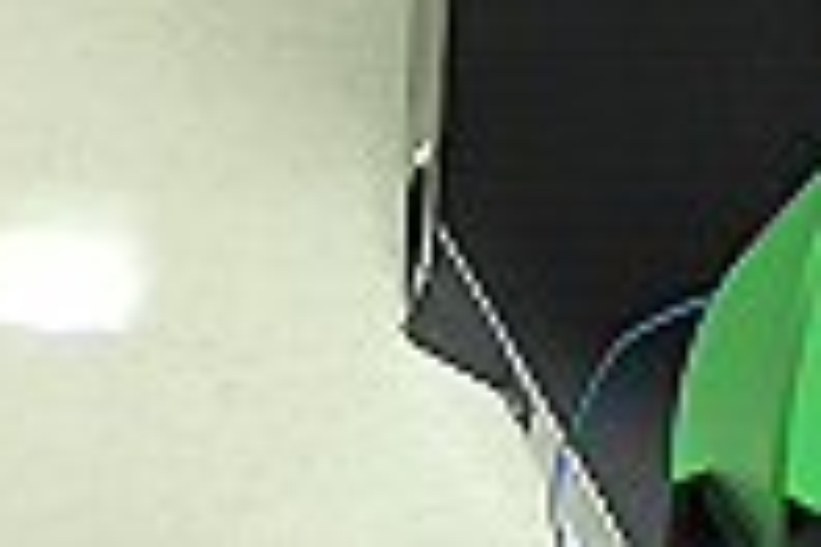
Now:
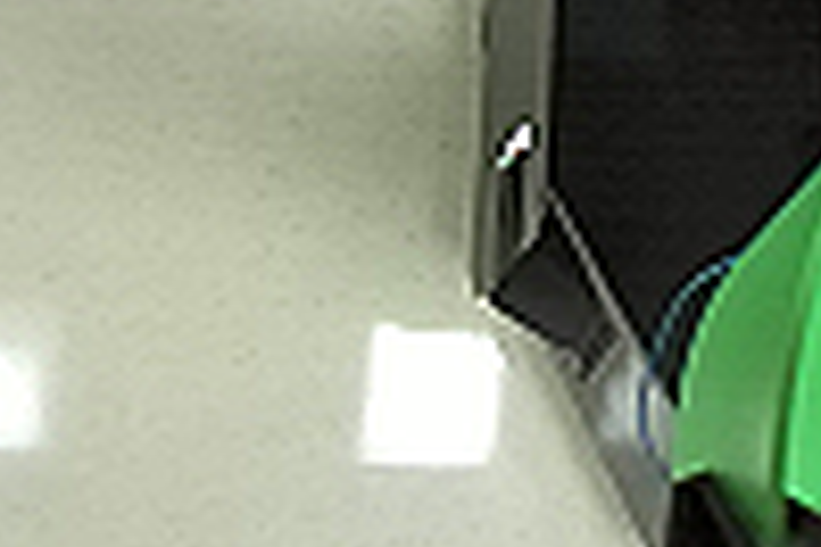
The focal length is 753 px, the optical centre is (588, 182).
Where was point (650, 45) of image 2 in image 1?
[578, 31]
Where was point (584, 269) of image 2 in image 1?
[490, 325]
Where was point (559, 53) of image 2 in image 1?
[455, 50]
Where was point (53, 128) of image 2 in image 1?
out of view
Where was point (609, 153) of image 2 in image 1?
[519, 177]
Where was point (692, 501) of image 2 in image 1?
on the gripper
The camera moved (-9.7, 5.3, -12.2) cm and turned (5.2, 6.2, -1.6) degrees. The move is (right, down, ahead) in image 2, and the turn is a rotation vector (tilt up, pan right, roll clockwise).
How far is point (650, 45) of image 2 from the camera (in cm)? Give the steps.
Same point in image 1: (578, 31)
Lens distortion: small
With the camera's turn undone = (578, 31) rotated by (-5.2, -6.2, 1.6) degrees = (500, 99)
Disparity in x = 500 - 650 = -150 px
Pixels from centre = 500 - 588 = -88 px
Depth = (focal length * move right - pixels from centre * move ahead) / disparity = (753 * (-9.7) - (-88) * (-12.2)) / (-150) = (-7304.1 - 1073.6) / (-150) = -8377.7 / (-150) = 55.9 cm
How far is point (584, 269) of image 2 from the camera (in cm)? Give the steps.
Same point in image 1: (490, 325)
Lens distortion: small
With the camera's turn undone = (490, 325) rotated by (-5.2, -6.2, 1.6) degrees = (397, 397)
Disparity in x = 397 - 584 = -187 px
Pixels from centre = 397 - 588 = -191 px
Depth = (focal length * move right - pixels from centre * move ahead) / disparity = (753 * (-9.7) - (-191) * (-12.2)) / (-187) = (-7304.1 - 2330.2) / (-187) = -9634.3 / (-187) = 51.5 cm
